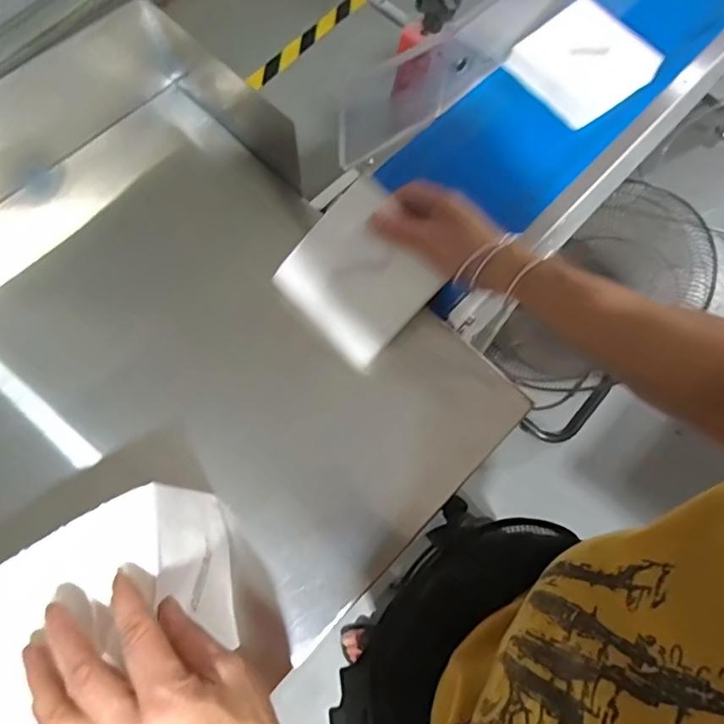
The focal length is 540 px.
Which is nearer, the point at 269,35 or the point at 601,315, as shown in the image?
the point at 601,315

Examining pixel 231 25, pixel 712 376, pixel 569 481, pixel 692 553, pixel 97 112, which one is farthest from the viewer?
pixel 231 25

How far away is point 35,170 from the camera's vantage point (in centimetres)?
54.6

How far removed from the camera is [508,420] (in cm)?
49.6

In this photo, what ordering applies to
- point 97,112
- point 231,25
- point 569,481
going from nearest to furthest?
point 97,112 < point 569,481 < point 231,25

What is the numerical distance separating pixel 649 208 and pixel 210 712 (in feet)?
3.510

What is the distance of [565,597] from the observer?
0.807 ft

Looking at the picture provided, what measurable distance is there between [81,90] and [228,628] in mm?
559

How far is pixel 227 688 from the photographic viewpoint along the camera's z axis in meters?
0.281

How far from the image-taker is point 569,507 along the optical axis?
1.263 meters

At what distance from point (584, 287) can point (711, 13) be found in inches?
24.31

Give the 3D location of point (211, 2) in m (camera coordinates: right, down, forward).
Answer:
(-0.560, -1.339, 2.030)

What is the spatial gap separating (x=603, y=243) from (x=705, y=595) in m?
0.972

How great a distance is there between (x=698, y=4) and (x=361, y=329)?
0.695m

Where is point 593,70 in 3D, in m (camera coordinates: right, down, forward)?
(0.266, -0.335, 0.626)

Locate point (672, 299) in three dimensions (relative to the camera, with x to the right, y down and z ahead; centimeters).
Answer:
(60.7, -12.1, 106.4)

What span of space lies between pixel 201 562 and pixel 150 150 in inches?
18.64

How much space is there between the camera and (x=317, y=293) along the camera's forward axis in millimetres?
492

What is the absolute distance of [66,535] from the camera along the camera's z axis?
32.7 cm

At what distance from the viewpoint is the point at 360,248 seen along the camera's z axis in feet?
1.583

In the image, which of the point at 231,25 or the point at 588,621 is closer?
the point at 588,621

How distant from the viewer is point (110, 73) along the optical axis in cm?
58.8
